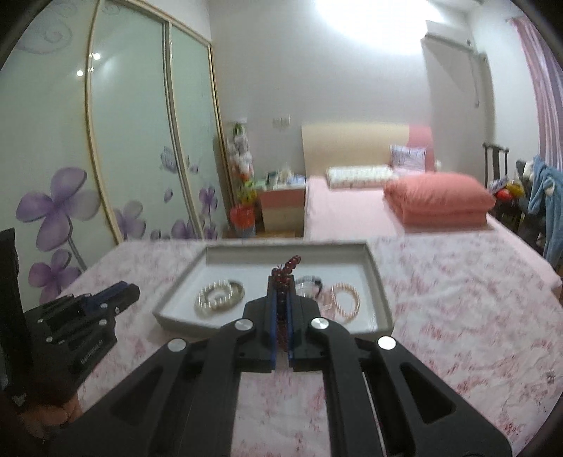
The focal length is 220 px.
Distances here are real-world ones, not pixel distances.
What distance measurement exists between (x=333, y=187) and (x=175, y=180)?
1.289m

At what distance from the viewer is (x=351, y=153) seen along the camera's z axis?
2.024m

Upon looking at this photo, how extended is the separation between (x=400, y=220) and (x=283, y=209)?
3.869 ft

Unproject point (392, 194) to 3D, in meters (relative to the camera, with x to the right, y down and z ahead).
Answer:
(0.766, -0.241, 1.329)

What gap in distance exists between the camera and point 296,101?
1.947m

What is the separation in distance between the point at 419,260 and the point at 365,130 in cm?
198.3

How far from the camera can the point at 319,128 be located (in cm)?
199.8

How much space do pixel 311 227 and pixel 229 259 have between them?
85.3cm

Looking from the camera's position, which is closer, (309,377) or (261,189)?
(309,377)

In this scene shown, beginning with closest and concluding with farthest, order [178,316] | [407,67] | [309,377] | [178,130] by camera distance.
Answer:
[309,377] < [178,316] < [178,130] < [407,67]

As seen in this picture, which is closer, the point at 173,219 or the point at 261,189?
the point at 173,219

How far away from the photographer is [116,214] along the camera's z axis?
2.981ft

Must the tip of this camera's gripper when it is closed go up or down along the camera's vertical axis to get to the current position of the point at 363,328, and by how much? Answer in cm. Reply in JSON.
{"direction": "down", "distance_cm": 9.1}

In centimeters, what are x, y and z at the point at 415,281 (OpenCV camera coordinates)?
(22.5, 8.6, 30.4)

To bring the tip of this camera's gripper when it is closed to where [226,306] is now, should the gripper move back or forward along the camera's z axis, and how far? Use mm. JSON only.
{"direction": "forward", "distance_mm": 175}

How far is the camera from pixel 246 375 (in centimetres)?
20.4

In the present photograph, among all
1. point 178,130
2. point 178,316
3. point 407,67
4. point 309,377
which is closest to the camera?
point 309,377

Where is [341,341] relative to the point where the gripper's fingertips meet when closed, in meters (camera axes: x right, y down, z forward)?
(0.020, 0.003, -0.062)

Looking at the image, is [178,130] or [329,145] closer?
[178,130]

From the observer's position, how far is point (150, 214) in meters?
1.201

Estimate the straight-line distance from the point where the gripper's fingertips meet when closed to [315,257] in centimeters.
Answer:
27.6

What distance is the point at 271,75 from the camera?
1.854 m

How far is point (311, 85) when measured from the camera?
1.849 metres

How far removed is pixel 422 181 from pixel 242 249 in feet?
3.881

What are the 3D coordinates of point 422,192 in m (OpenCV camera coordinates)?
(0.791, -0.204, 1.007)

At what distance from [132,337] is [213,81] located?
2484 millimetres

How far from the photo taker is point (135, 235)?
1.054m
